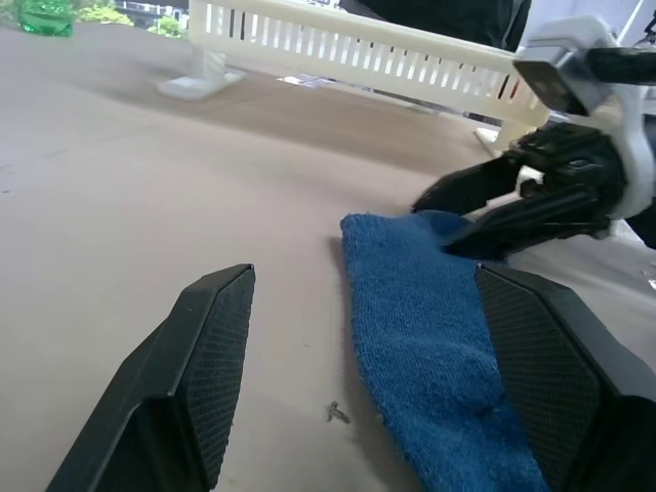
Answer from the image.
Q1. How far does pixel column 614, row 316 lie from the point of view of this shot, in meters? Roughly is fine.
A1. 0.20m from the camera.

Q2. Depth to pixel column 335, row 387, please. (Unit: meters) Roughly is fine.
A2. I'd estimate 0.13m.

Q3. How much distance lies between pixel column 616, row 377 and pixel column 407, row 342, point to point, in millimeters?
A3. Roughly 89mm.

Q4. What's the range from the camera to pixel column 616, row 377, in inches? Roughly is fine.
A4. The depth is 2in.

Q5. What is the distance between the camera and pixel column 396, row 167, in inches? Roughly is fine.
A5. 14in, roughly.

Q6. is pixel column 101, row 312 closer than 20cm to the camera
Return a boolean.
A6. true

